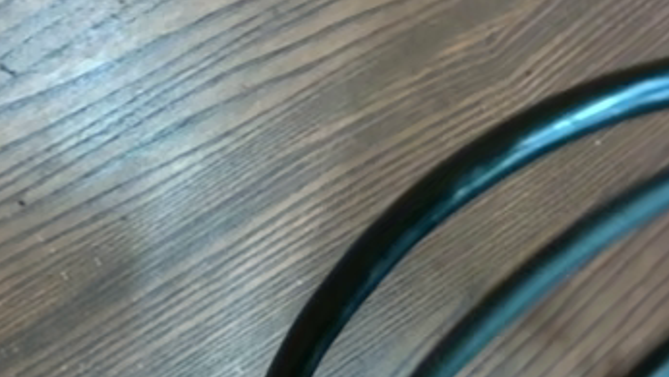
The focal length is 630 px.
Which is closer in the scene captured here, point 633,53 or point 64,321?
point 64,321

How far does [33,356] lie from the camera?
0.692ft

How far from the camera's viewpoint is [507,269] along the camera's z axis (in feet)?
0.956

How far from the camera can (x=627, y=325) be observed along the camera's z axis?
1.047 feet

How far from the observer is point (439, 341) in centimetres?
27.8

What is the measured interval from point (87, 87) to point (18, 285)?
0.246ft

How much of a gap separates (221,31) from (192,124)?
0.037 m

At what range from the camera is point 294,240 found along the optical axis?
9.89 inches

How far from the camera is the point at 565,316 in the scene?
30.5cm

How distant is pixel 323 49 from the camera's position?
0.844ft

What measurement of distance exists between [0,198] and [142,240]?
51 millimetres

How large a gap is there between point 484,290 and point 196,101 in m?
0.151

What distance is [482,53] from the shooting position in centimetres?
28.7

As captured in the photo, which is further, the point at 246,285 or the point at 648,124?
the point at 648,124

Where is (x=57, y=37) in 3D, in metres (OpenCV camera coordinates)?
(-0.098, -0.053, 0.217)

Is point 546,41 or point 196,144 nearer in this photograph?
point 196,144

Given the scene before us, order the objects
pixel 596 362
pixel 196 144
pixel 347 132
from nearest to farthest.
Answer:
1. pixel 196 144
2. pixel 347 132
3. pixel 596 362

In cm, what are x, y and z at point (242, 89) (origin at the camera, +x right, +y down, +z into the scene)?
(-3.6, -3.8, 24.4)

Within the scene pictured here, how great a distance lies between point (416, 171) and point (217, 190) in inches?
3.40

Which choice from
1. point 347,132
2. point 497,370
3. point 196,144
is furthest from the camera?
point 497,370

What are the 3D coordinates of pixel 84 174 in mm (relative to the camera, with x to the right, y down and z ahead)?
(-90, -5, 220)

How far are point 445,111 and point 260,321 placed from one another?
119mm

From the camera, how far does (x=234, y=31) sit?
243mm
